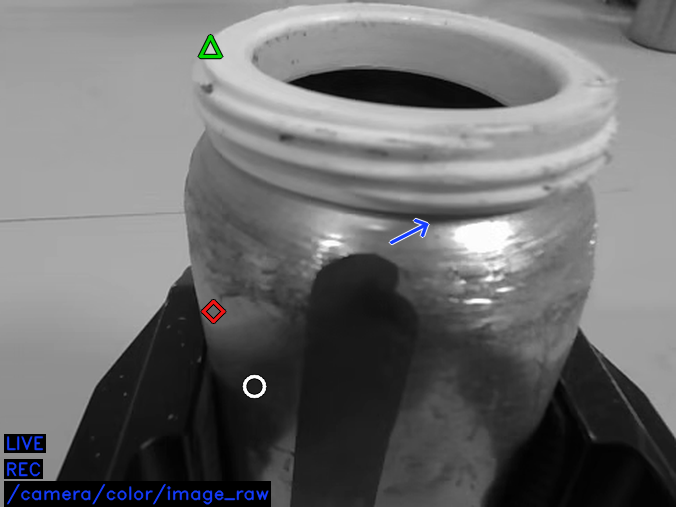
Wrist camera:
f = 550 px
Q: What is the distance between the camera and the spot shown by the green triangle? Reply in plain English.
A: It's about 6.1 cm away.
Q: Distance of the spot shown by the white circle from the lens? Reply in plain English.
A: That's 6.1 cm.
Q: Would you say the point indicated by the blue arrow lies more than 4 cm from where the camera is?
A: Yes.
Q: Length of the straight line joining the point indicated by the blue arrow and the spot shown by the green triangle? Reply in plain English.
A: About 3.2 cm apart.
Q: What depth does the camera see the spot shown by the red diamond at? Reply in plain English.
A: Depth: 6.1 cm.
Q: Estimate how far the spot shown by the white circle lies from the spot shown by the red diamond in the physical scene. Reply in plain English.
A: ~0.9 cm
